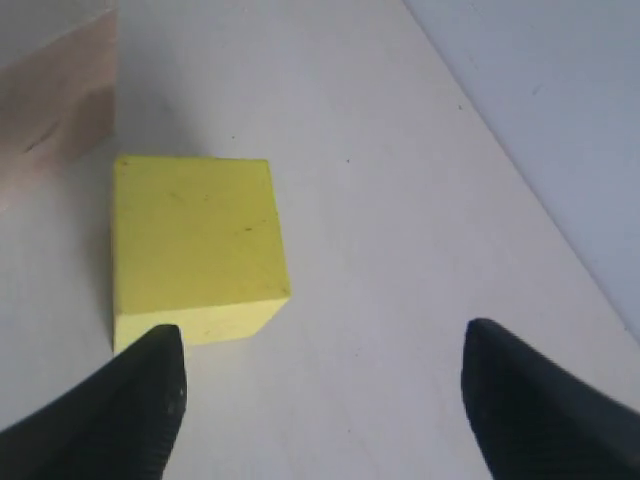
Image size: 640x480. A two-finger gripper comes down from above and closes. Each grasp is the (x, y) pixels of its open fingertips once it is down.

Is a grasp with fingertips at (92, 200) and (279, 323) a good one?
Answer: Yes

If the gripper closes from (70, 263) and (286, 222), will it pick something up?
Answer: Yes

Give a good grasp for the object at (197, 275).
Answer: [[67, 254], [294, 252]]

